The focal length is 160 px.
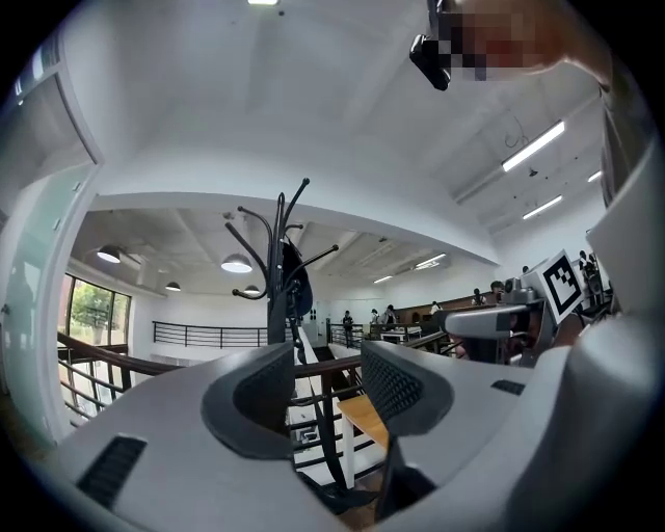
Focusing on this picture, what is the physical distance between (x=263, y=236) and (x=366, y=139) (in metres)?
3.042

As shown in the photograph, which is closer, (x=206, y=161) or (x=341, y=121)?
(x=206, y=161)

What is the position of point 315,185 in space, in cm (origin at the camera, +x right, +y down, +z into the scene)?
(-13.8, -72.4, 132.0)

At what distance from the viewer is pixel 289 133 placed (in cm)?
149.2

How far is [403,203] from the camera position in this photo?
1828mm

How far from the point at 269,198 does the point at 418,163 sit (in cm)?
261.8

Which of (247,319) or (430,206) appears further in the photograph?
(247,319)

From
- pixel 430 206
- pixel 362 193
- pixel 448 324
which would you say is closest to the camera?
pixel 448 324

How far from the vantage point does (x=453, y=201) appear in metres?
2.733

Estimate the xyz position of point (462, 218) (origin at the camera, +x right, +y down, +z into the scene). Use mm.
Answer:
(2773, -988, 2653)

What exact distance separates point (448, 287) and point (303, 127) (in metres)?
6.024

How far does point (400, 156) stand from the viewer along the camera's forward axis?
7.075ft

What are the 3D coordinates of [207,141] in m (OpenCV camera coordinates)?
(-1.197, -1.206, 1.045)

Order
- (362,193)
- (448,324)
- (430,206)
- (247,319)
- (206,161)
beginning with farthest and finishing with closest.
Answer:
(247,319)
(430,206)
(362,193)
(206,161)
(448,324)

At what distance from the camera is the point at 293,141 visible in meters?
1.464

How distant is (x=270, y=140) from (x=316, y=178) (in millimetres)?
703

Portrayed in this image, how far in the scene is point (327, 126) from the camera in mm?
1737

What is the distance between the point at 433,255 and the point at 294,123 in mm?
5347

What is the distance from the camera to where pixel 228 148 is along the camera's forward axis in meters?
1.110

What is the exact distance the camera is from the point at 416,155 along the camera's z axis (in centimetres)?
209.8

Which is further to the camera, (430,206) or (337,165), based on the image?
(430,206)

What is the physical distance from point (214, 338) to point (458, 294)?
26.169ft

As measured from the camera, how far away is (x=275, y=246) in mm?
477
